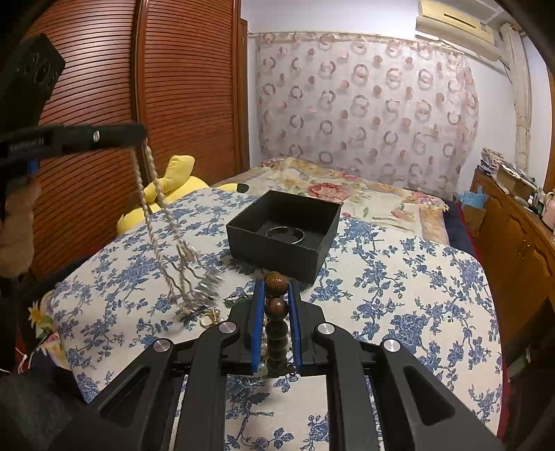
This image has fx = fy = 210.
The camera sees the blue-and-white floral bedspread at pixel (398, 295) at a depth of 0.241 m.
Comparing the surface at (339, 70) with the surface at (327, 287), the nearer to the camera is the surface at (327, 287).
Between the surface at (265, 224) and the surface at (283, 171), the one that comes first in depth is the surface at (265, 224).
